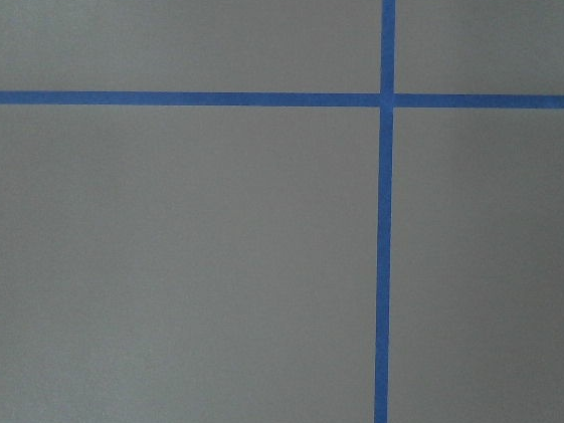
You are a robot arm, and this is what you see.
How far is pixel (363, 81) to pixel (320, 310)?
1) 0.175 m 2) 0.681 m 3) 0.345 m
1
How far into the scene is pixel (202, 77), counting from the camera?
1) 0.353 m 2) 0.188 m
1
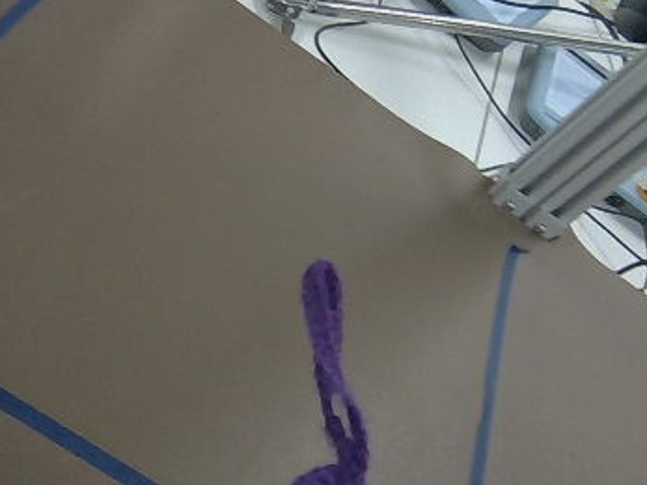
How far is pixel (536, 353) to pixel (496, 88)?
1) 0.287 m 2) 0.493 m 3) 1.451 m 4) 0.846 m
2
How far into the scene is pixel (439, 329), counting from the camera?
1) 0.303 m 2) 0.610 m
2
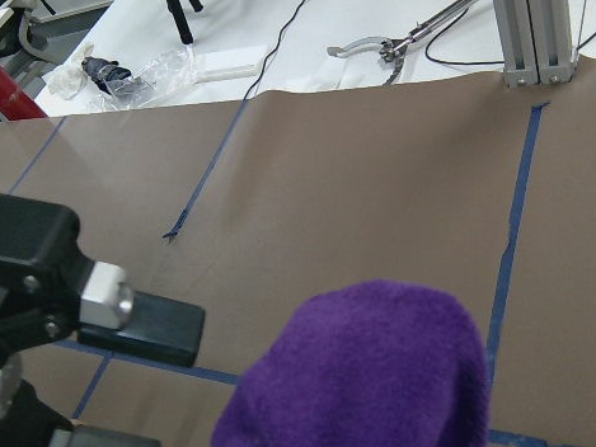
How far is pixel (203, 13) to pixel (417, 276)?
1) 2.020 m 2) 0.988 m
2
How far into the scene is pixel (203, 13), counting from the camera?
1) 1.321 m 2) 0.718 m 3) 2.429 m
1
